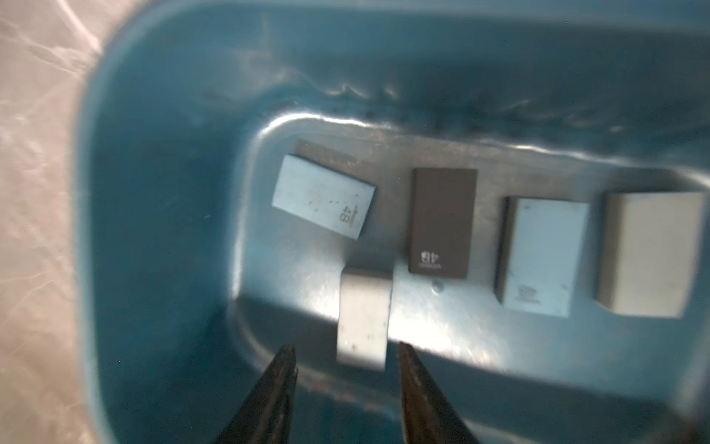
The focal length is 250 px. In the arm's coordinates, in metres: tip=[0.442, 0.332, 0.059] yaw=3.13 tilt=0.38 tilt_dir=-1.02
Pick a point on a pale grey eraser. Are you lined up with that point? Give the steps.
Pale grey eraser: at (363, 319)
Going straight down, the gripper lands at: (360, 322)
Error right in the picture ≈ 0.002 m
Error up in the picture ≈ 0.002 m
Picture right, in the arm's axes = (cos(yaw), sin(yaw)) = (cos(3.13), sin(3.13)) = (-1.000, 0.012)
Picture up, in the arm's axes = (-sin(yaw), cos(yaw)) = (-0.012, -1.000)
Move = error right * picture right + error up * picture up = 0.002 * (-1.000, 0.012) + 0.002 * (-0.012, -1.000) = (-0.002, -0.002) m
Goal = tip + move = (0.442, 0.332) + (-0.002, -0.002) = (0.440, 0.330) m
Distance to move = sqrt((-0.002)^2 + (-0.002)^2) = 0.003 m
Lined up (within 0.02 m)? 0.003 < 0.02, so yes
